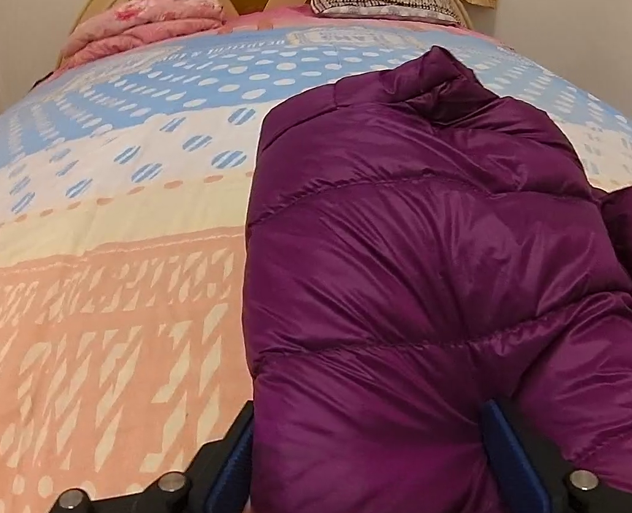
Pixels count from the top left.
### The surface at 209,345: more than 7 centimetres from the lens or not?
yes

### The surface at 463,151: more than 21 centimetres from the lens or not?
no

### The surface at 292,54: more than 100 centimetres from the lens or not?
no

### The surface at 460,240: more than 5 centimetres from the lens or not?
yes

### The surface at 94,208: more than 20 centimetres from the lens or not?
yes

